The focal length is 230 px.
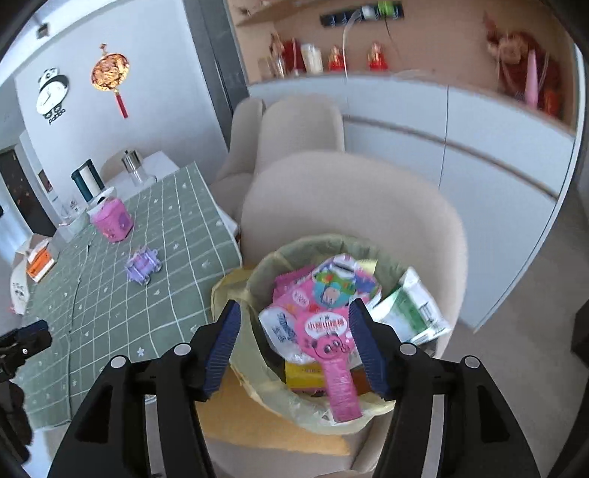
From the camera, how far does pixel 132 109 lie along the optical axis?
1.48 m

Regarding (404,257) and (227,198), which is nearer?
(404,257)

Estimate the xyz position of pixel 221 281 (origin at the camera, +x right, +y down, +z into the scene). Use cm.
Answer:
(-10.5, 6.2, 32.2)

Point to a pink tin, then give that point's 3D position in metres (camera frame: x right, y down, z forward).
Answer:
(112, 219), at (-0.453, -0.053, 0.444)

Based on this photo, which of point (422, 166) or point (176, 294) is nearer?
point (176, 294)

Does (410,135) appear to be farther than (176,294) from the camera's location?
Yes

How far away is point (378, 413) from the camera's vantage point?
0.477 feet

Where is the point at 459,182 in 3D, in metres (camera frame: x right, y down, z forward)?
(0.541, -0.192, 0.606)

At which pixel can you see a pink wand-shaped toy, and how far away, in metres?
[333, 354], 0.164 metres

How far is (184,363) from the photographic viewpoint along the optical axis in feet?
0.22

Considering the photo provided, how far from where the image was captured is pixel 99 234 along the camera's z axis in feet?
1.83

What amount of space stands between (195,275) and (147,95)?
2.16 meters

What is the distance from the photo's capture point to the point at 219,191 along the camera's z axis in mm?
1282

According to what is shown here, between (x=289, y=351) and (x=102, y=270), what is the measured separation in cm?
51.3

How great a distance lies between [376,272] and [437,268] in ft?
0.25

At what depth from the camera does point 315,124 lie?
0.79m

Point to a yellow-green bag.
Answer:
(256, 279)

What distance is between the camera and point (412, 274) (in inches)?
9.11

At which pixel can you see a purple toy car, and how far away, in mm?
[142, 268], 351 mm

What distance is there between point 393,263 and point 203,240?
1.057 feet

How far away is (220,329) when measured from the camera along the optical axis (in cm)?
9.2
